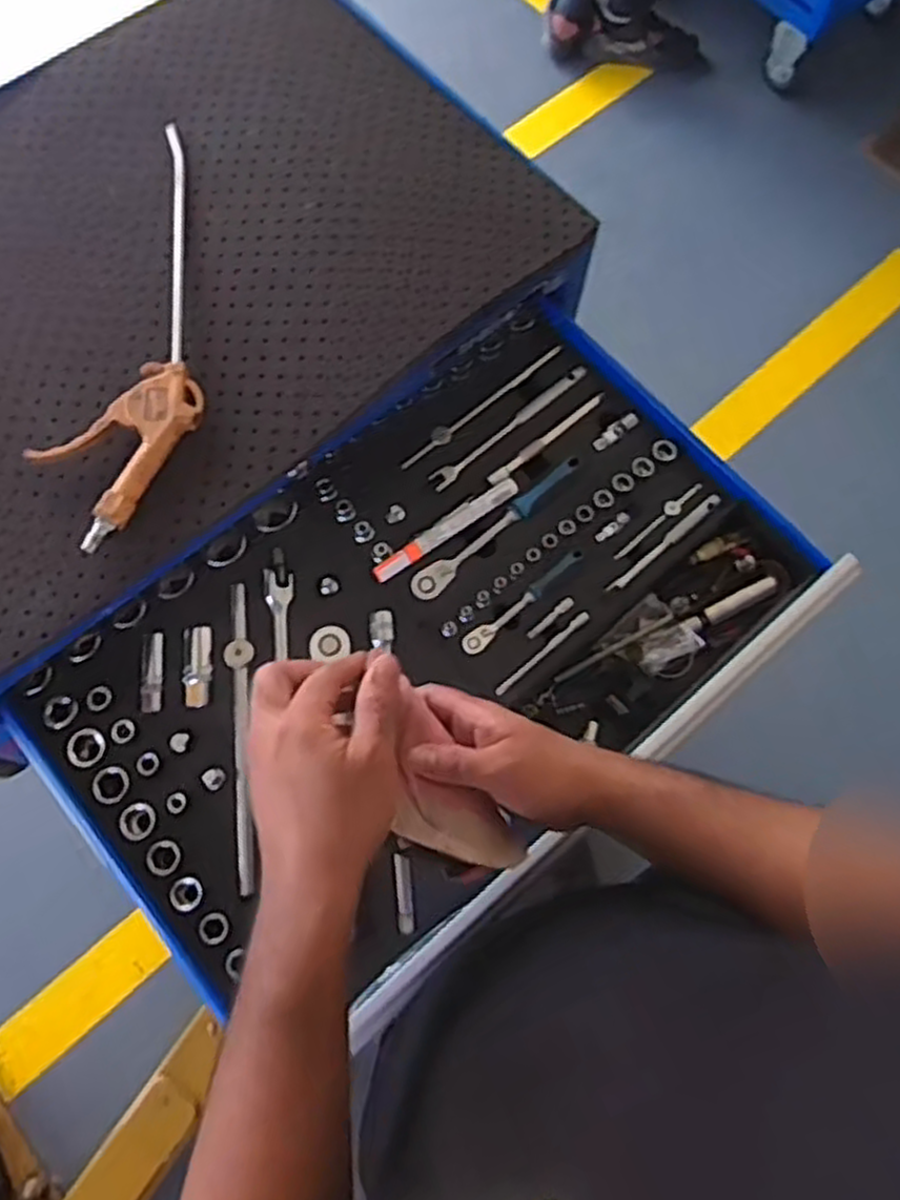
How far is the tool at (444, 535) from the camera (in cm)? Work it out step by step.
Opposite edges: (374, 577), (515, 482)
Real size parallel to the image plane ≈ 14.4 cm
Size in the image = √((515 − 374)² + (577 − 482)²) = 170 px
Focal length ≈ 820 px
Depth = focal length × real size / size in the image = 820 × 14.4 / 170 = 69.5 cm
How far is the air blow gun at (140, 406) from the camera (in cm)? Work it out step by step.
Opposite edges: (175, 125), (84, 553)
Real size parallel to the image plane ≈ 34.9 cm
Size in the image = √((175 − 84)² + (553 − 125)²) = 438 px
Depth = focal length × real size / size in the image = 820 × 34.9 / 438 = 65.3 cm
